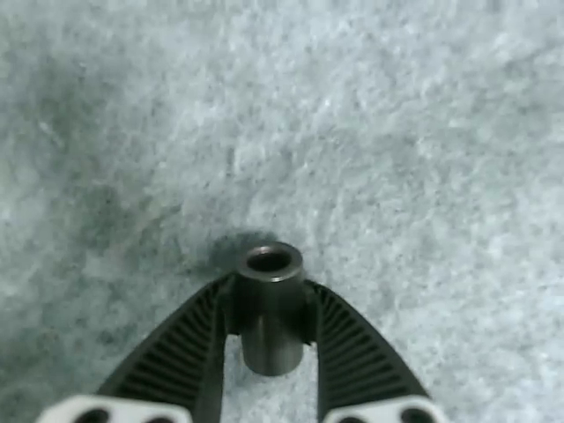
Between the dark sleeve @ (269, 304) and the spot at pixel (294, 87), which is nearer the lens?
Closer: the dark sleeve @ (269, 304)
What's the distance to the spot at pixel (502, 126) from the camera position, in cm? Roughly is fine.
Depth: 12 centimeters.
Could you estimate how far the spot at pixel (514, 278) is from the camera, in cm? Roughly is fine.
Somewhere near 12 centimeters.
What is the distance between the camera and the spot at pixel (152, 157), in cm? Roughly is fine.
It's roughly 14 centimeters from the lens.
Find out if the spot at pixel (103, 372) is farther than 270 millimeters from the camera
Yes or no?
No
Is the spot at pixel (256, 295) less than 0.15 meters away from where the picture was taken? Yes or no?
Yes
